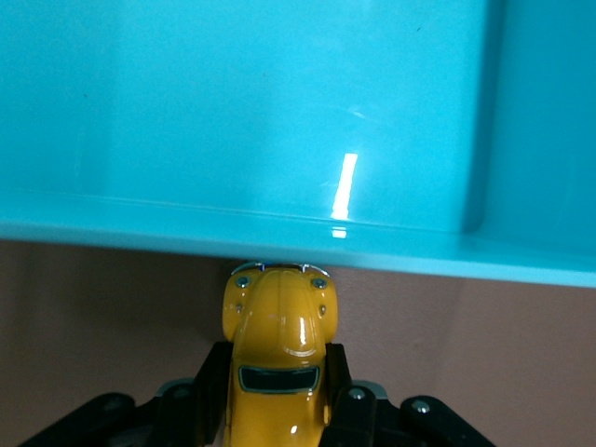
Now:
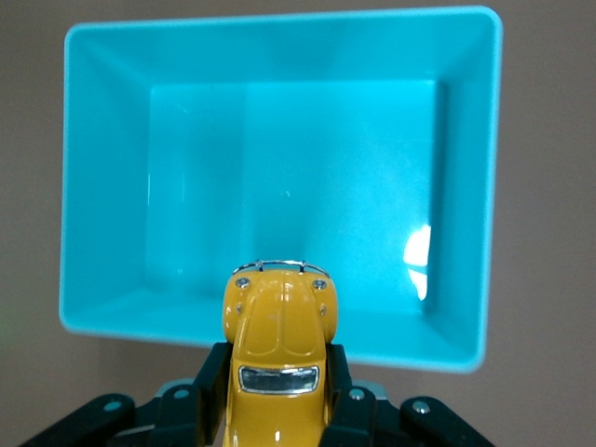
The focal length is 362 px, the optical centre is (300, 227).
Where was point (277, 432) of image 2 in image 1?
moved
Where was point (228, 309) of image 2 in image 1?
moved
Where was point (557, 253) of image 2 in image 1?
out of view
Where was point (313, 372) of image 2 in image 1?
moved
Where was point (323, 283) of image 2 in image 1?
moved
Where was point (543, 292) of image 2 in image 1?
out of view
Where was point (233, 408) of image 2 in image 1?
moved
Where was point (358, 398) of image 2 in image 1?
on the gripper
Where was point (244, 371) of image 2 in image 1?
moved
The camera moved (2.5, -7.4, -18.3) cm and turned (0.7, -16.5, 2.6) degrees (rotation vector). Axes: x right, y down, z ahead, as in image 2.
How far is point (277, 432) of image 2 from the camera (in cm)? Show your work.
Match in image 1: it moved, so can't triangulate
Depth: about 12.5 cm
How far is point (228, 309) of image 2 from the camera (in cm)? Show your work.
Match in image 1: it moved, so can't triangulate
Depth: about 14.9 cm
